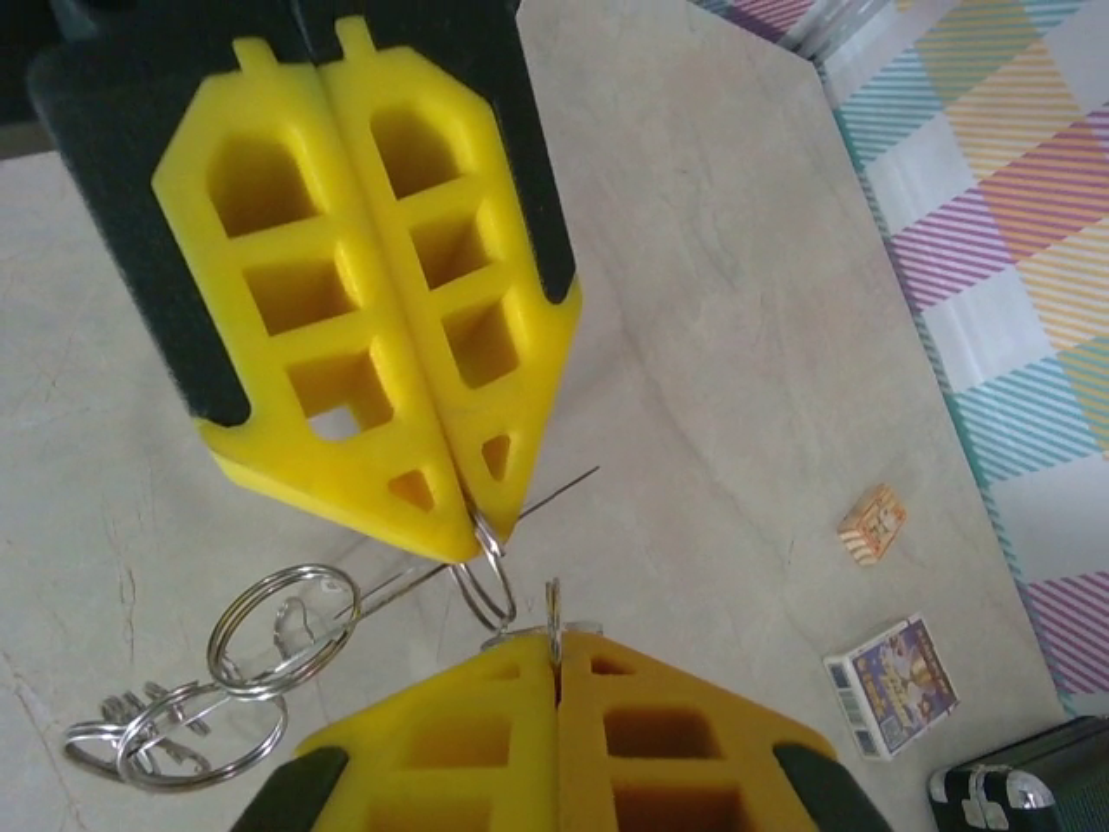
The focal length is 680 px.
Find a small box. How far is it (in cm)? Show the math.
Location: (891, 683)
Endpoints: (872, 641), (914, 737)
Size in pixels = √((914 − 872)² + (737 − 641)²) = 105 px
True size ≈ 5.7 cm
Depth = focal length × true size / size in pixels = 680 × 5.7 / 105 = 36.9 cm
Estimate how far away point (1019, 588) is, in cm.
57.6
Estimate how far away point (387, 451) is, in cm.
8.2
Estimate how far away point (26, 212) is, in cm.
26.9
